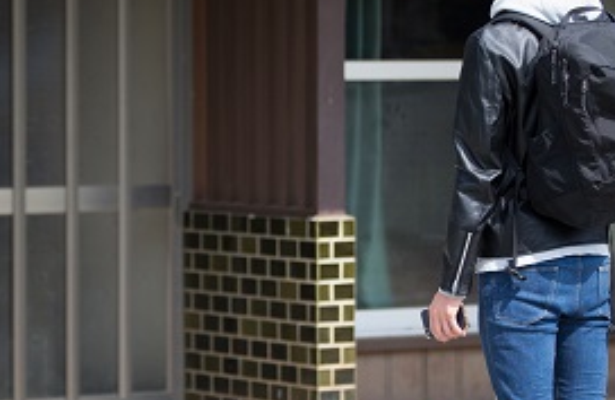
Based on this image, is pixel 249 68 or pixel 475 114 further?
pixel 249 68

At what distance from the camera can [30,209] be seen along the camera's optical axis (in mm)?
10610

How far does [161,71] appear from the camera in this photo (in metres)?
10.8

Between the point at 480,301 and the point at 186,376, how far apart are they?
13.4 ft

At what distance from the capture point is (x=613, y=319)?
6.80 m

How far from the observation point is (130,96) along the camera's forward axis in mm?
10784

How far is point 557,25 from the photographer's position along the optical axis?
6581 millimetres

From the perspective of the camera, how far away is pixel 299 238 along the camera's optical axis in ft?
32.6

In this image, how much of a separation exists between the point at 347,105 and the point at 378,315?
0.94 meters

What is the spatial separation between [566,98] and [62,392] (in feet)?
15.5

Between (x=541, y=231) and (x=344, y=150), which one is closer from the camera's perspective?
(x=541, y=231)

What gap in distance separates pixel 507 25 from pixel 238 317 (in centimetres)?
392

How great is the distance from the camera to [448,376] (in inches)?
436

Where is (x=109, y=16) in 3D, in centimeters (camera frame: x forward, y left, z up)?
(1071, 86, 79)

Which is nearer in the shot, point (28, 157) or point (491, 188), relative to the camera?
point (491, 188)

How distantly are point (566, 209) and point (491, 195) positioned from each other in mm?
198

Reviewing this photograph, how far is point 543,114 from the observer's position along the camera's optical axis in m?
6.52

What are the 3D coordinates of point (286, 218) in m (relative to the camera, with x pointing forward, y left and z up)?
(10.01, 0.09, -0.07)

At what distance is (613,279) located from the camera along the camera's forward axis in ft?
22.3

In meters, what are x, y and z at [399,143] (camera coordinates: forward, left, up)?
(11.04, -0.41, 0.25)

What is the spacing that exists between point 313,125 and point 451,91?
4.56 ft
